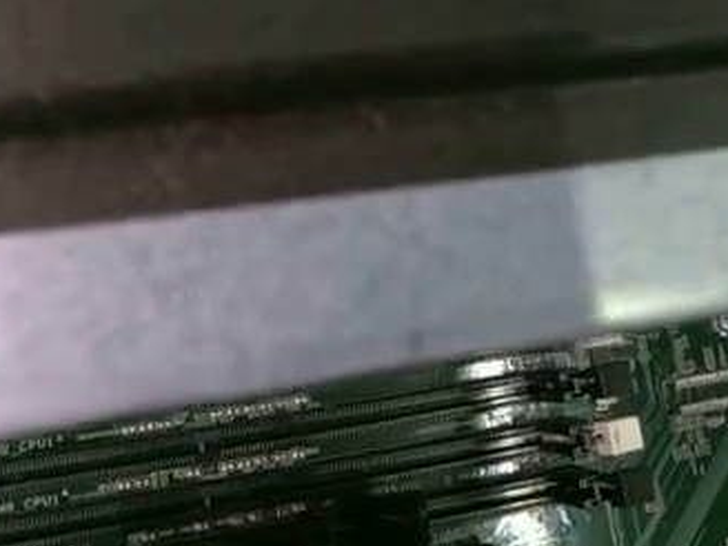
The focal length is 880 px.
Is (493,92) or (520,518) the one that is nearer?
(493,92)

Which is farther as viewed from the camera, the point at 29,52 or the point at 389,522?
the point at 389,522

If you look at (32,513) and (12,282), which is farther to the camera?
(32,513)

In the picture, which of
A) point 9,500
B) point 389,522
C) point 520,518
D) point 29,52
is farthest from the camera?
point 520,518

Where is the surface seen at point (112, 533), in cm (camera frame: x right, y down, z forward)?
(-4.8, 4.9, 17.0)

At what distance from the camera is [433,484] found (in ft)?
0.605

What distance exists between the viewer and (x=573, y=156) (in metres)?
0.034

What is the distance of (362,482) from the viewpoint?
18.1cm

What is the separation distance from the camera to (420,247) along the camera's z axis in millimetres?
32

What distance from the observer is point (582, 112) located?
0.034 m

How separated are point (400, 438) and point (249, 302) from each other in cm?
15.6

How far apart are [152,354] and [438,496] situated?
0.162 metres

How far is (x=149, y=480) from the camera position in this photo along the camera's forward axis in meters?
0.172

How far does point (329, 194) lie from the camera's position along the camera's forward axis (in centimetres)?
3.2

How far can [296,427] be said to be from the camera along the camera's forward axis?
17.9cm

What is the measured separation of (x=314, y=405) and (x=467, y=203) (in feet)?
0.496

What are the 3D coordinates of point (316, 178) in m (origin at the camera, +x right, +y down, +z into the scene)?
(-0.002, -0.003, 0.032)

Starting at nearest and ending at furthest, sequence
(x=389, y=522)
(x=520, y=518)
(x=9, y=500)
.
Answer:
(x=389, y=522), (x=9, y=500), (x=520, y=518)

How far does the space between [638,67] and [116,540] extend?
159 mm

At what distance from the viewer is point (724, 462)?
20.2cm

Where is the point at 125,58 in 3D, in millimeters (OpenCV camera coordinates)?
(-8, -7, 29)
